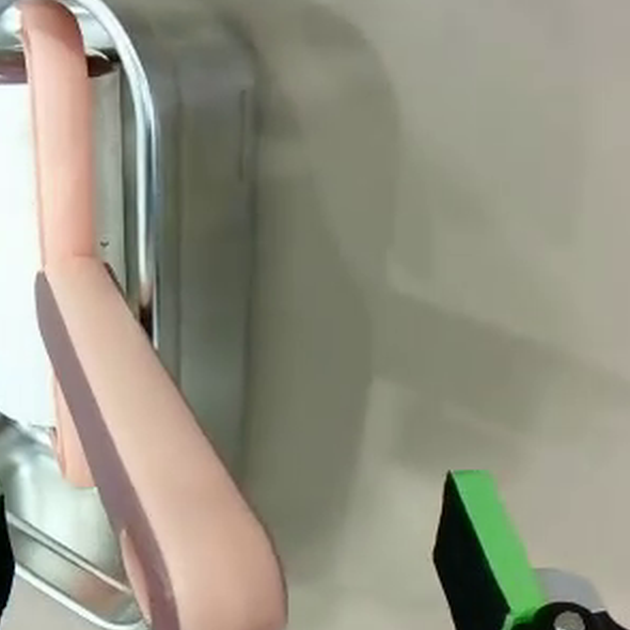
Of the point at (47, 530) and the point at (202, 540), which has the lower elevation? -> the point at (47, 530)
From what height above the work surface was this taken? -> 16.7 centimeters
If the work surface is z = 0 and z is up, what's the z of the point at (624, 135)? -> 0.0 centimeters
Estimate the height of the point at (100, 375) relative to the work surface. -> 8.4 centimeters
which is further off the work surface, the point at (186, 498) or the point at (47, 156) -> the point at (186, 498)
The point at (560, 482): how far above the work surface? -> 0.0 centimeters
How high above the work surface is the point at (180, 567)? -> 11.1 centimeters
